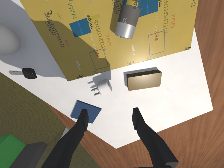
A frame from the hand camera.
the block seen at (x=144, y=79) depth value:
184mm
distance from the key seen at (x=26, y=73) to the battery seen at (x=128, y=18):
220mm
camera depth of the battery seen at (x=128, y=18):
109mm
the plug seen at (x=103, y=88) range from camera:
176mm
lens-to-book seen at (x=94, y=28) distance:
136mm
